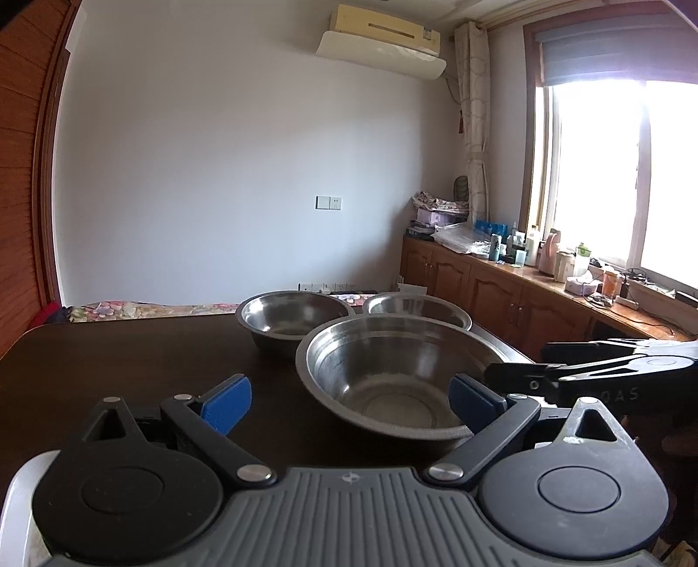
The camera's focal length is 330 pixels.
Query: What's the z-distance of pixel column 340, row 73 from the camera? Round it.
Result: Looks like 170 cm.
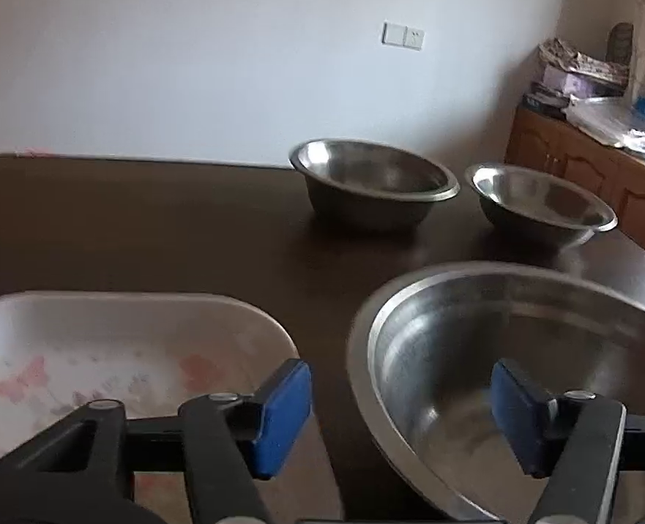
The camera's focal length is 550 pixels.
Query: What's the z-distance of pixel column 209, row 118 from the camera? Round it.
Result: Looks like 201 cm.
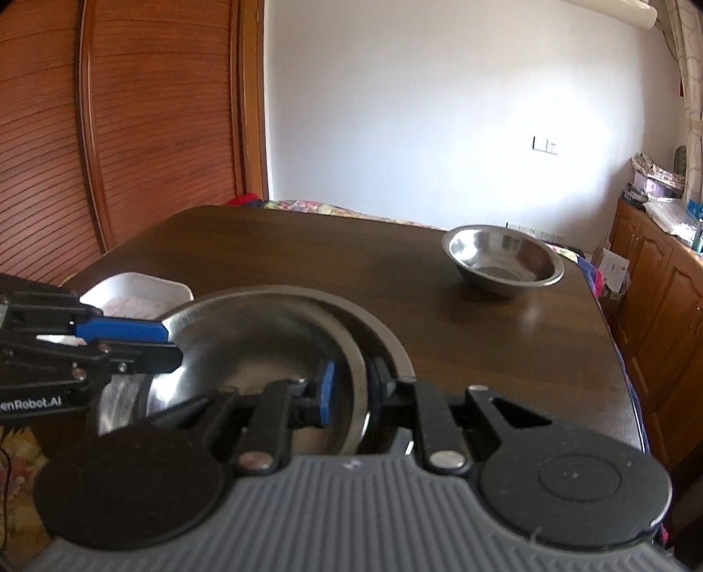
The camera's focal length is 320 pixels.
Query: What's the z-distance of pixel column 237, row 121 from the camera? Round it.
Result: Looks like 114 cm.
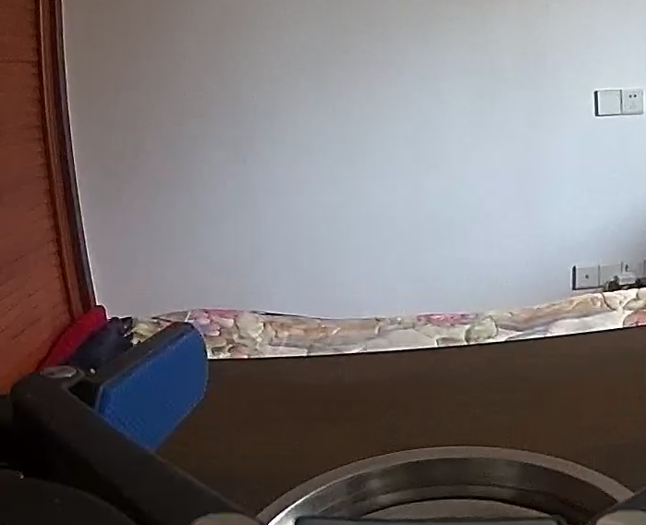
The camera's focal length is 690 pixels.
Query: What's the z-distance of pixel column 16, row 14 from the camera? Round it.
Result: Looks like 112 cm.
